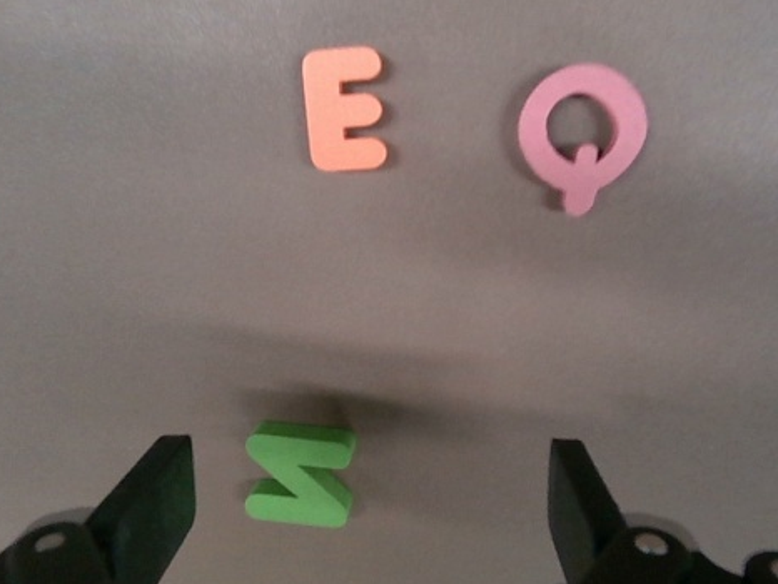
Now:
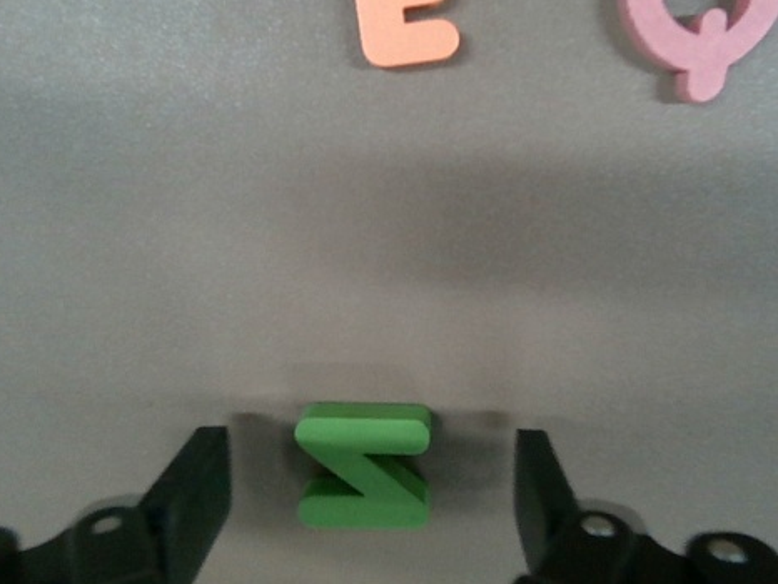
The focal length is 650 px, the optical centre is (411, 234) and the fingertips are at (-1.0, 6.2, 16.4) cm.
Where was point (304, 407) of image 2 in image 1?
[254, 424]
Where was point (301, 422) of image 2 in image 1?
[250, 437]
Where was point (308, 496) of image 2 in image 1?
[254, 494]
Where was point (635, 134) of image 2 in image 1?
[525, 232]
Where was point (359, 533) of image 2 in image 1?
[293, 526]
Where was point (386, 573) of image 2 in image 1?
[316, 559]
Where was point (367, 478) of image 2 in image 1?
[301, 484]
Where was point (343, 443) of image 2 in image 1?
[283, 455]
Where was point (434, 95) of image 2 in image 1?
[369, 192]
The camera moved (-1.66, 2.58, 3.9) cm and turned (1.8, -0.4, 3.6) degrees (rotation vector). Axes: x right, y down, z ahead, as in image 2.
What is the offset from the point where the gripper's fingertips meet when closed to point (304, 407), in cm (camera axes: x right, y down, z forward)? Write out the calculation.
Same point in image 1: (254, 424)
Lens distortion: small
Corrected for the turn = (254, 424) rotated by (-1.8, 0.4, -3.6) degrees = (270, 456)
Shift in y = 456 - 407 = 49 px
Pixels from centre = 456 - 234 = 222 px
Depth = (focal length × move down - pixels from centre × move ahead) / shift = (650 × 2.58 - 222 × 3.9) / 49 = (1677 - 865.8) / 49 = 811.2 / 49 = 16.6 cm
Right of the camera = (x - centre x) × depth / focal length = (304 - 411) × 16.6 / 650 = -2.7 cm
Down from the camera = (y - centre y) × depth / focal length = (407 - 234) × 16.6 / 650 = 4.4 cm
Offset = (right, down, depth) - fingertips = (-2.7, 4.4, 16.6) - (-1.0, 6.2, 16.4) = (-1.7, -1.8, 0.2) cm
Would the fingertips close on that exact spot? maybe
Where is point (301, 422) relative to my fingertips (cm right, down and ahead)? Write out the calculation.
Same point in image 1: (250, 437)
Lens distortion: small
Corrected for the turn = (250, 437) rotated by (-1.8, 0.4, -3.6) degrees = (267, 469)
Shift in y = 469 - 422 = 47 px
Pixels from centre = 469 - 234 = 235 px
Depth = (focal length × move down - pixels from centre × move ahead) / shift = (650 × 2.58 - 235 × 3.9) / 47 = (1677 - 916.5) / 47 = 760.5 / 47 = 16.2 cm
Right of the camera = (x - centre x) × depth / focal length = (301 - 411) × 16.2 / 650 = -2.7 cm
Down from the camera = (y - centre y) × depth / focal length = (422 - 234) × 16.2 / 650 = 4.7 cm
Offset = (right, down, depth) - fingertips = (-2.7, 4.7, 16.2) - (-1.0, 6.2, 16.4) = (-1.7, -1.5, -0.2) cm
Would the fingertips close on that exact spot? maybe
